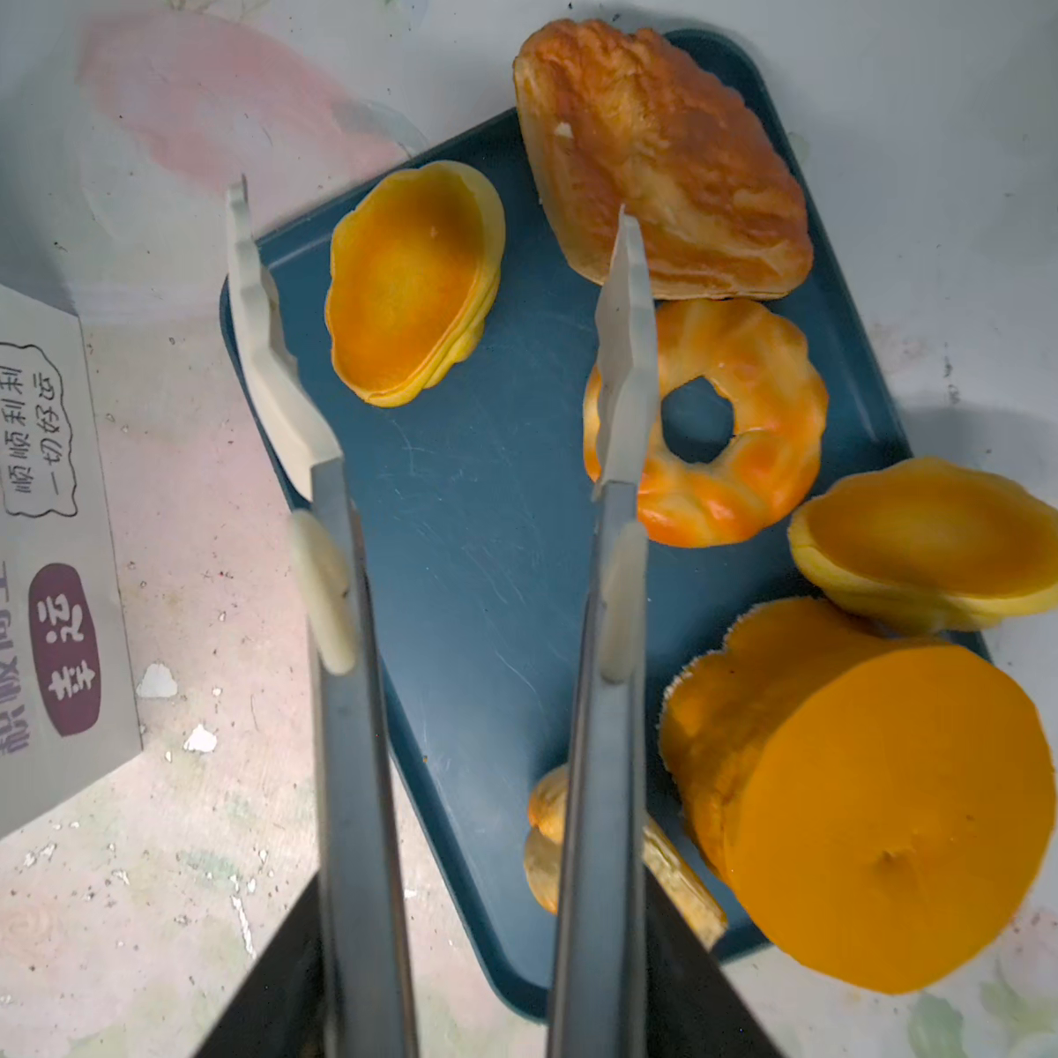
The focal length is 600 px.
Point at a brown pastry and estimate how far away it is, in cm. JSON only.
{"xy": [644, 137], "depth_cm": 22.0}
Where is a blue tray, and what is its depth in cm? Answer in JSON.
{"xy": [467, 479], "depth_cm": 28.7}
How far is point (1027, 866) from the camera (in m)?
0.208
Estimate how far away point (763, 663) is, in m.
0.233
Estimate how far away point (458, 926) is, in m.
0.303
